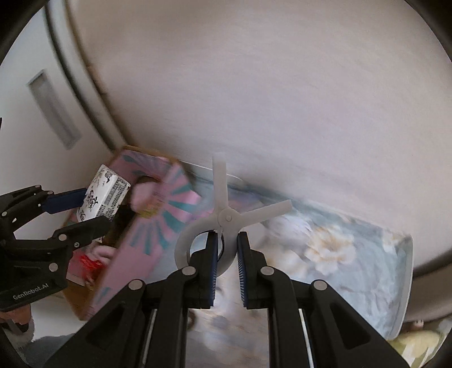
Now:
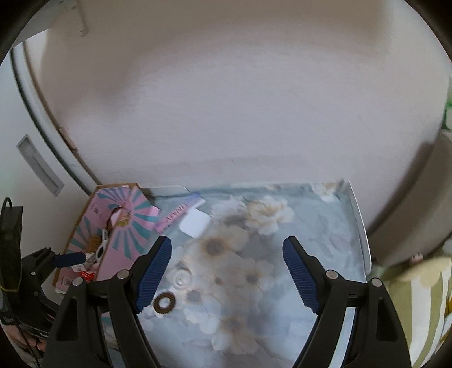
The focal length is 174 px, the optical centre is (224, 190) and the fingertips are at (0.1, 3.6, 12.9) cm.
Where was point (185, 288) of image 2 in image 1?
[213, 312]
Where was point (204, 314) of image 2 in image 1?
[226, 344]
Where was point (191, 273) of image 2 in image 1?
[224, 296]
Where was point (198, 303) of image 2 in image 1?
[223, 331]
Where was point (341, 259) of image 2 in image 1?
[376, 318]
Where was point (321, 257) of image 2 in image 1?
[362, 312]
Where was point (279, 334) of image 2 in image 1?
out of view
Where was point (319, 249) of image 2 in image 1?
[364, 303]
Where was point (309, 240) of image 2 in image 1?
[360, 291]
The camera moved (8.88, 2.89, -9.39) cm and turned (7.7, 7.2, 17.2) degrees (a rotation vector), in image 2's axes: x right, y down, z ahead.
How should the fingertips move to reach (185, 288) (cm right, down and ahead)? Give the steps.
Same point in image 1: (213, 312)
Lens distortion: too large to triangulate
Depth by eye ≈ 29.2 cm
Right of the camera ≈ -7.5 cm
Down from the camera ≈ 19.0 cm
Offset = (right, down, depth) - fingertips = (-7.5, 19.0, 29.2) - (0.1, 3.6, 12.9) = (-7.6, 15.4, 16.3) cm
Between the fingers? no
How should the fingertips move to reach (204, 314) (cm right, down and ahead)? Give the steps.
Same point in image 1: (226, 344)
Lens distortion: too large to triangulate
Depth by eye ≈ 25.6 cm
Right of the camera ≈ -3.6 cm
Down from the camera ≈ 22.5 cm
Offset = (right, down, depth) - fingertips = (-3.6, 22.5, 25.6) - (0.1, 3.6, 12.9) = (-3.7, 18.9, 12.7) cm
Between the fingers? no
